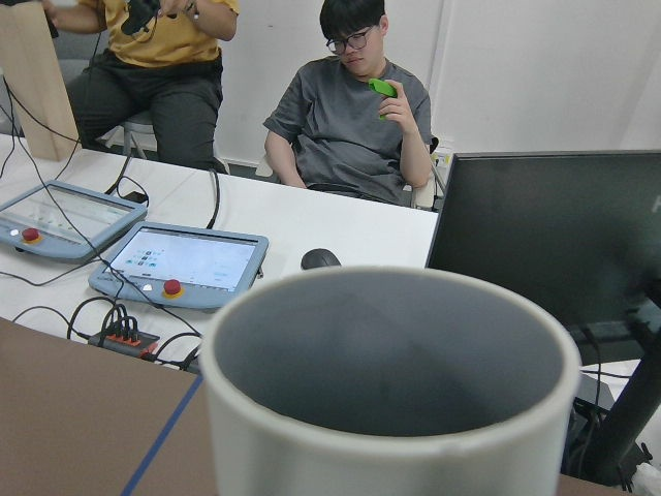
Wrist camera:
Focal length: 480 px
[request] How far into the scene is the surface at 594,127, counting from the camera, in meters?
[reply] Approx. 2.135 meters.
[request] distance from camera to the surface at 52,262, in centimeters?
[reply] Approx. 96.0 centimeters.
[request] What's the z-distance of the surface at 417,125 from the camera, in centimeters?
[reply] Approx. 155.0 centimeters.
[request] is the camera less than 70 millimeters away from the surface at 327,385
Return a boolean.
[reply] False
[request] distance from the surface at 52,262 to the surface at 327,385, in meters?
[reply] Approx. 0.987 meters.
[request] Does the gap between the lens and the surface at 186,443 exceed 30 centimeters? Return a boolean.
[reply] True
